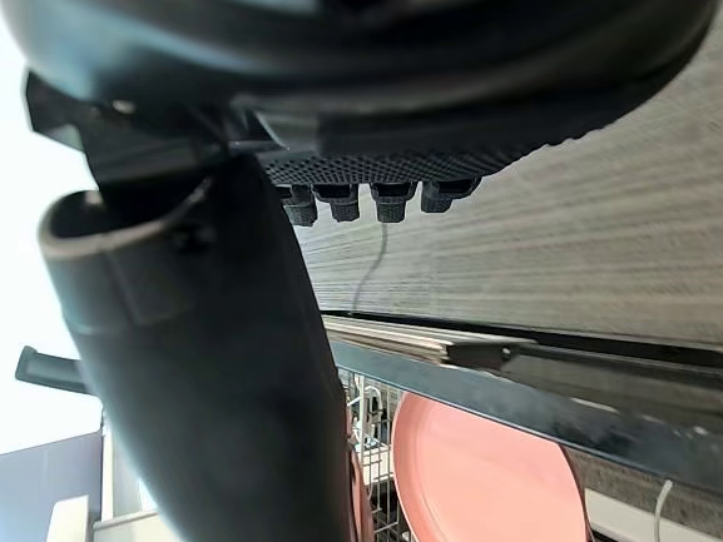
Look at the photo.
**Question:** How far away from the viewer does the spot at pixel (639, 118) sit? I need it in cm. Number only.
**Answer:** 62.6

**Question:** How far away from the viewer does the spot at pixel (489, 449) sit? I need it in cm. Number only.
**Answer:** 33.1

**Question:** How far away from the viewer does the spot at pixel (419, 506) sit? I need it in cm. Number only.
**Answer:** 37.9

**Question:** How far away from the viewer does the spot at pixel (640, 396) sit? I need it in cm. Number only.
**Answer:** 7.4

